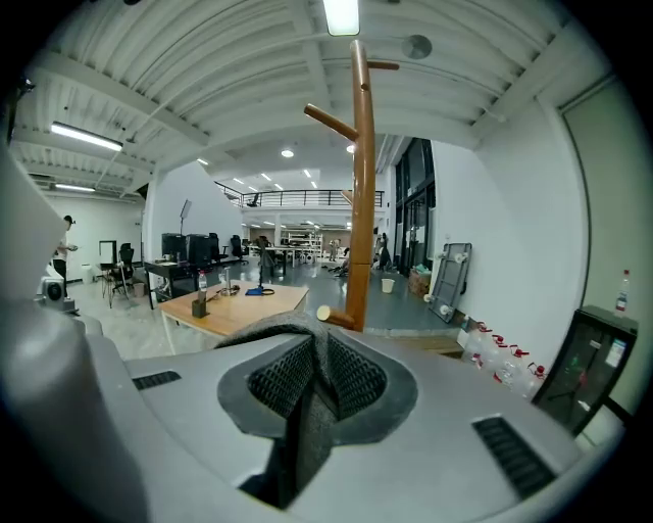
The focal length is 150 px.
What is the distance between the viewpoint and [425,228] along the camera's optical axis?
3354 mm

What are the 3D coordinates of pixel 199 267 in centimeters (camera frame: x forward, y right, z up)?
(341.0, -333.7, -25.5)

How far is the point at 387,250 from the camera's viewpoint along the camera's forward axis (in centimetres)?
530.0

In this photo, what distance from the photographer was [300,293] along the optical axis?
58.10 inches

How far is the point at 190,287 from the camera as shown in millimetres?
2201

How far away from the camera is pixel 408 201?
424.1cm

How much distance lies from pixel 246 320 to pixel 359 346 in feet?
3.295

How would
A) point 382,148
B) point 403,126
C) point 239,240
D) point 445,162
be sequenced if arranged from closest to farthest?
point 403,126 < point 445,162 < point 382,148 < point 239,240

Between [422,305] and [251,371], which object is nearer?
[251,371]

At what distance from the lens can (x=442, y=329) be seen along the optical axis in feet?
5.251

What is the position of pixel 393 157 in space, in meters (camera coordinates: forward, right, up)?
(4.537, 2.337, 3.443)

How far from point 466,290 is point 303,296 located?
7.035 feet

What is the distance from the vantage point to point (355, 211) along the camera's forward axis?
0.682ft

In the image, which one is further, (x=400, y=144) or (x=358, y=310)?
(x=400, y=144)

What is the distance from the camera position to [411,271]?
313.4 cm

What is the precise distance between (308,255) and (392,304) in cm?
370.7

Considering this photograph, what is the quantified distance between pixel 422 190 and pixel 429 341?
3.527 metres

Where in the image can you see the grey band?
(301, 430)
